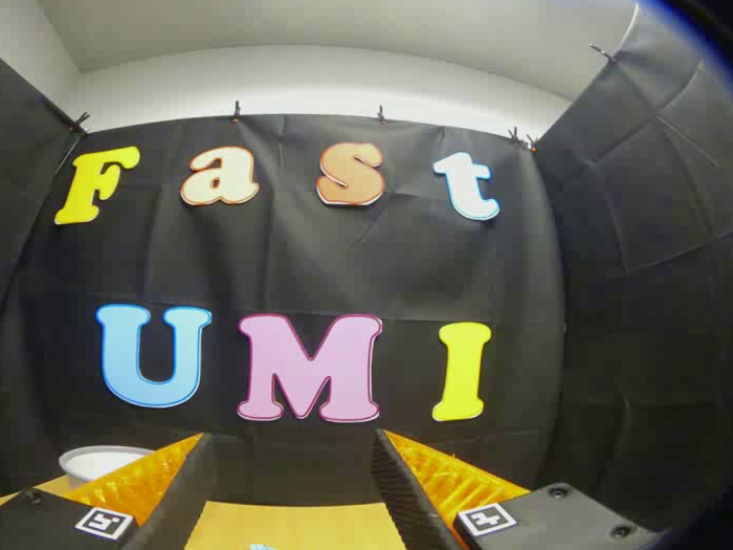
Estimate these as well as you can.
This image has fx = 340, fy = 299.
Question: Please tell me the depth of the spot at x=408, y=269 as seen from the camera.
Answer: Approx. 85.6 centimeters.

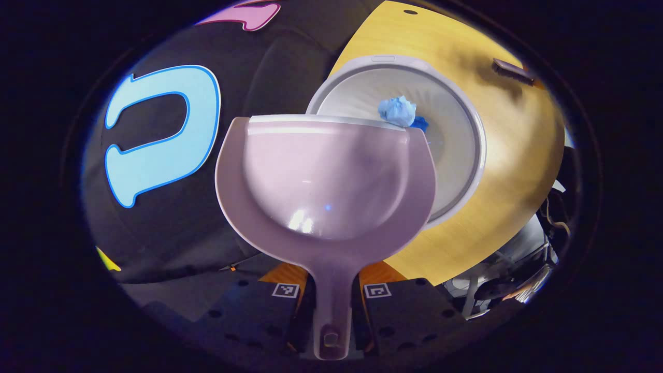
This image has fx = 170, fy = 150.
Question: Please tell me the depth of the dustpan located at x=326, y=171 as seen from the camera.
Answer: Approx. 15.7 centimeters.

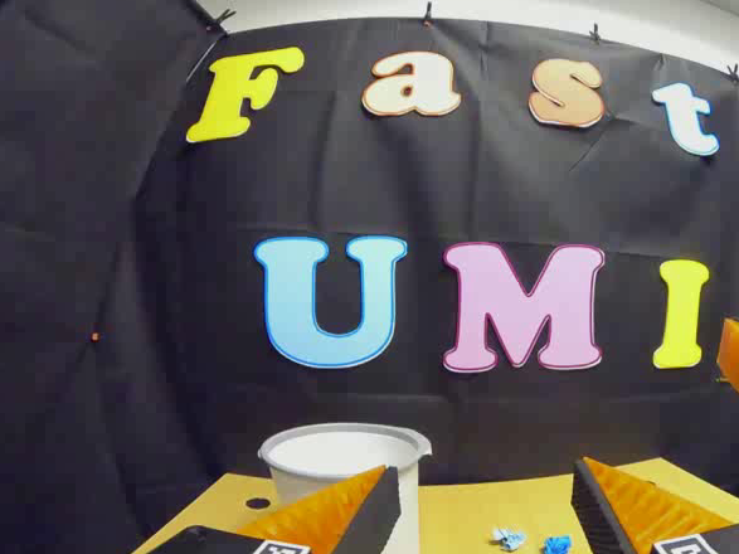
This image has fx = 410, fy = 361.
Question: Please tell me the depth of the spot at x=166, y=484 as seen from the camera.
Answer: Approx. 81.0 centimeters.

